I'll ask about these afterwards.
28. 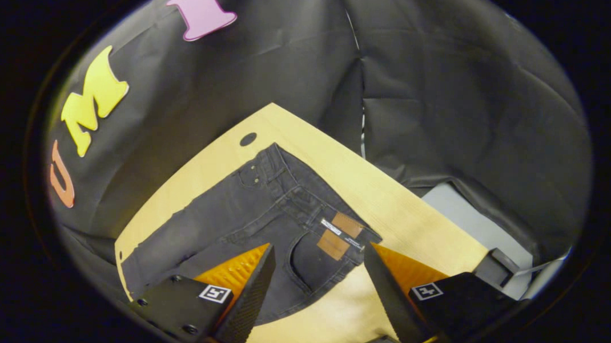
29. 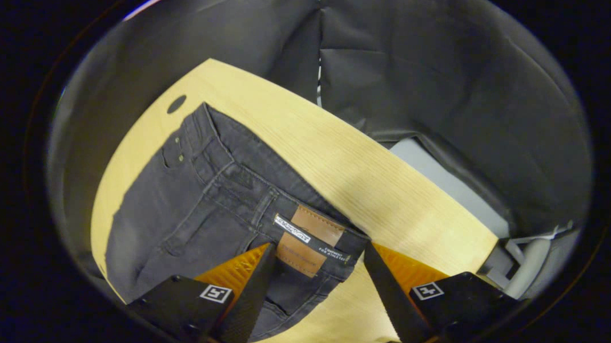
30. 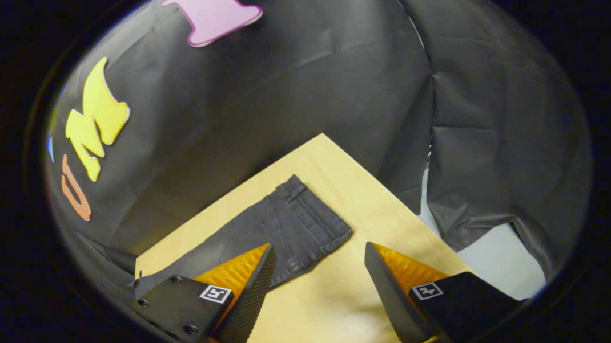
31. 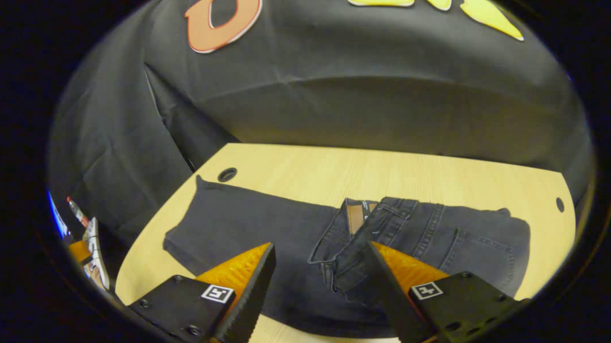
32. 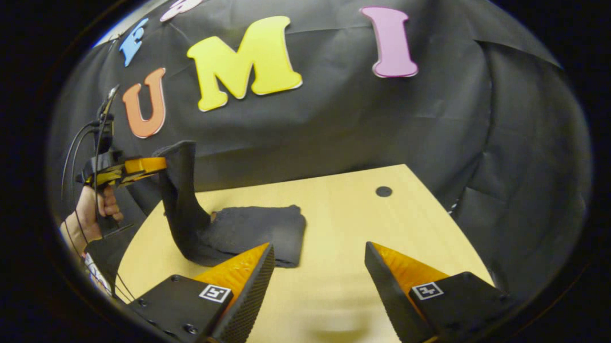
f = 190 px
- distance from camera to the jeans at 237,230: 44.0 cm
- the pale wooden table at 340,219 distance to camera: 47.0 cm
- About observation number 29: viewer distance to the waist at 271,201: 15.8 cm
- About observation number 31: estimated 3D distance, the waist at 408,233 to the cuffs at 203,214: 36.2 cm
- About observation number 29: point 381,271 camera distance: 9.9 cm
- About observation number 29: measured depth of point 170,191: 18.5 cm
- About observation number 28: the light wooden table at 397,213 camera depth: 22.8 cm
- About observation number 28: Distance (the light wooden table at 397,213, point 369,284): 11.6 cm
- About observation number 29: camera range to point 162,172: 20.1 cm
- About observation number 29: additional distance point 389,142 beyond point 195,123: 81.6 cm
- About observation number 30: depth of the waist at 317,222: 21.1 cm
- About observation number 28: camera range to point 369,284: 17.3 cm
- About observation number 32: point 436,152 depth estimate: 56.9 cm
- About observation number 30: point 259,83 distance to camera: 27.6 cm
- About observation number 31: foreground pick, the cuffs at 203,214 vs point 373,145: The cuffs at 203,214
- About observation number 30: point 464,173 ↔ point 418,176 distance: 20.9 cm
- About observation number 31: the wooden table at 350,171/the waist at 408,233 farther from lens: The wooden table
